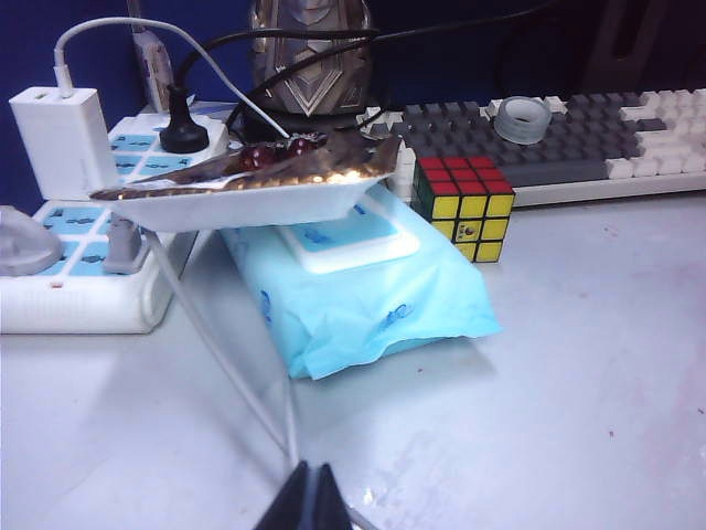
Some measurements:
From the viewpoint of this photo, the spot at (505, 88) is 60cm away.
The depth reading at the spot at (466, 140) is 43cm.
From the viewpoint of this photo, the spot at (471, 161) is 37cm away.
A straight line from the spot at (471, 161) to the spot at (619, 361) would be 17cm long.
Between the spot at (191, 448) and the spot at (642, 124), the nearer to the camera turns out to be the spot at (191, 448).
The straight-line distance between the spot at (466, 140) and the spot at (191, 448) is 32cm.
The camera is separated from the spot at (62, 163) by 33cm.
